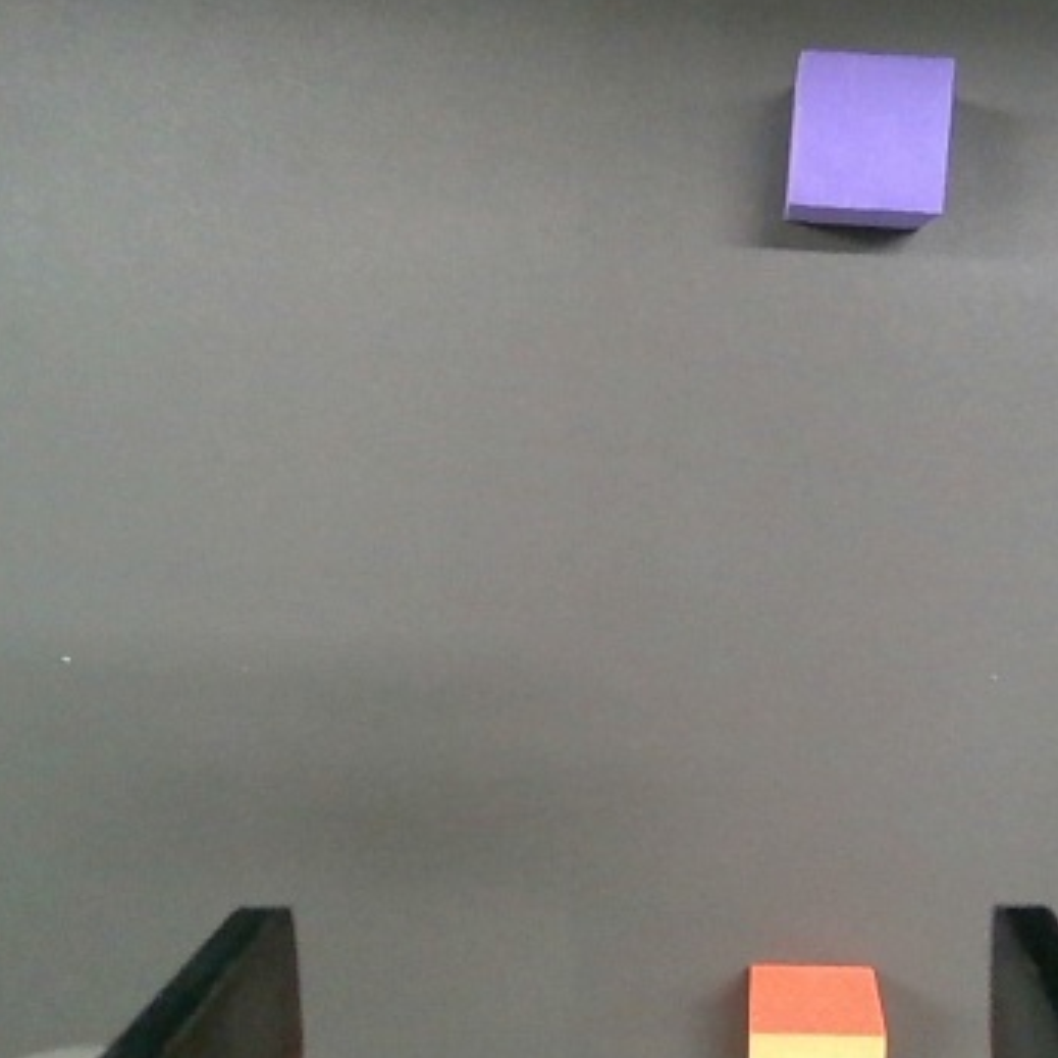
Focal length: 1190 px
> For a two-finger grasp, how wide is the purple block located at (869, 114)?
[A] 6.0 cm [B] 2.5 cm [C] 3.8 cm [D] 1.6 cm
A
